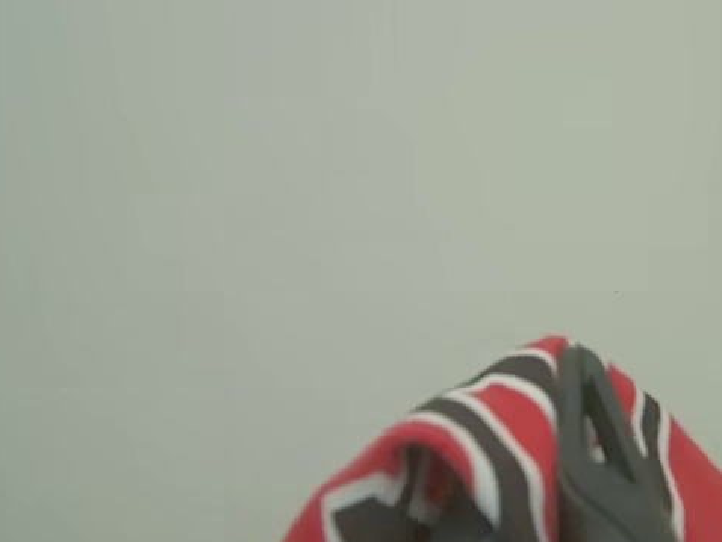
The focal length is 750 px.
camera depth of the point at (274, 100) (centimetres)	47
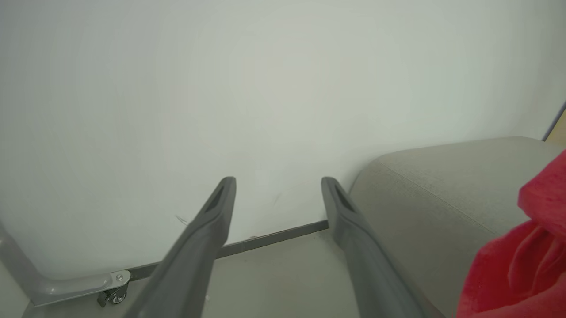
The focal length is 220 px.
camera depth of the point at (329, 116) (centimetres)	59
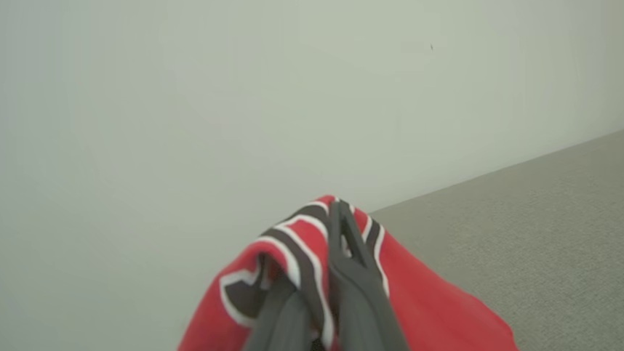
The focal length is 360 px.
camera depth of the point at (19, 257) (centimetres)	59
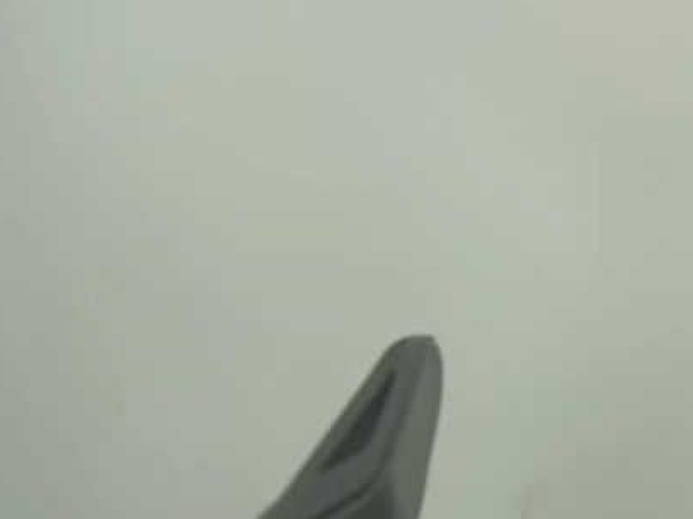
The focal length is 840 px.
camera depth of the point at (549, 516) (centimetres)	48
